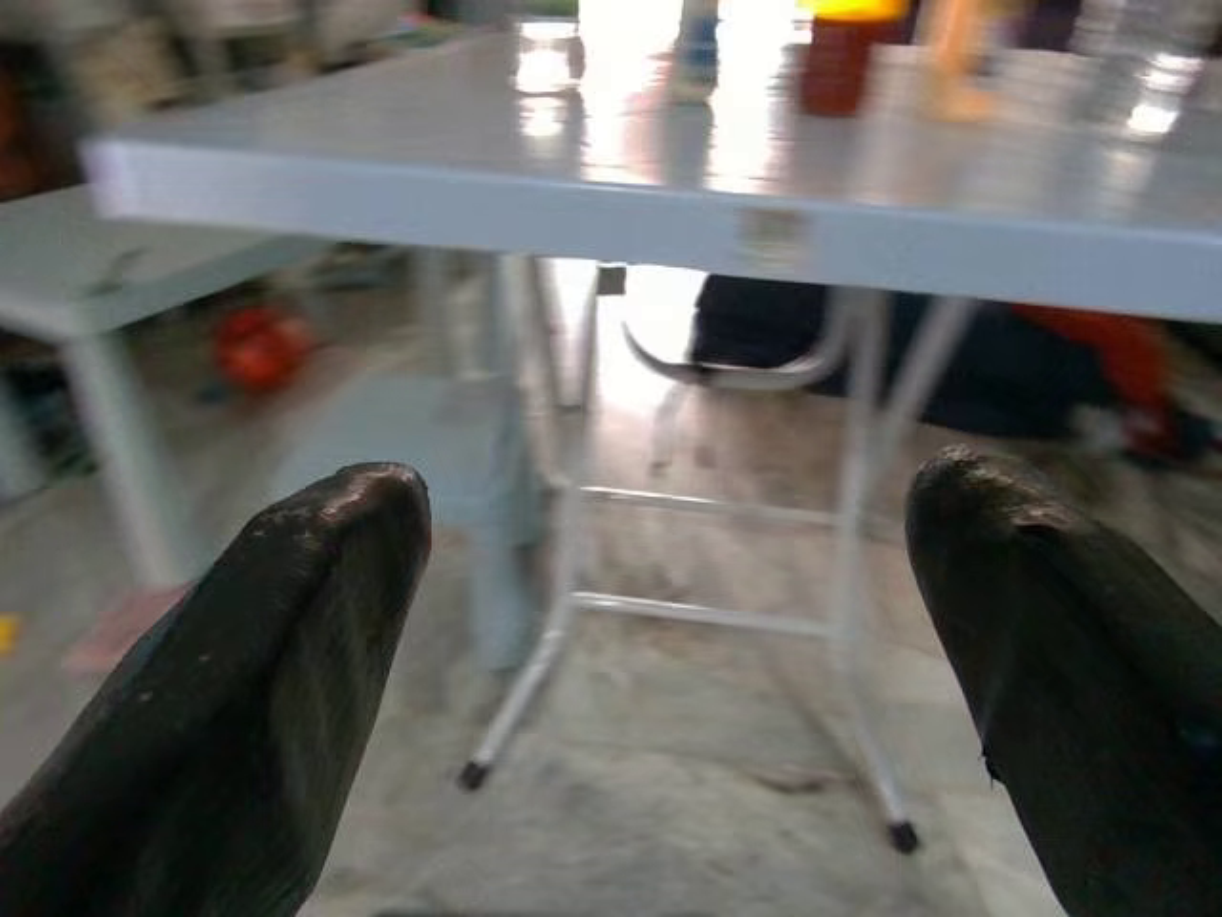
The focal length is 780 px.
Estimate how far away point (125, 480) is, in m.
1.019
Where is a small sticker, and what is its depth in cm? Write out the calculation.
Location: (774, 234)
Edges: (741, 241), (806, 241)
Apparent size = 806 − 741 = 65 px
Physical size ≈ 3.4 cm
Distance from the camera = focal length × physical size / apparent size = 780 × 3.4 / 65 = 40.8 cm
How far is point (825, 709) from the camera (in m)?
1.010
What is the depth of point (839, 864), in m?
0.863
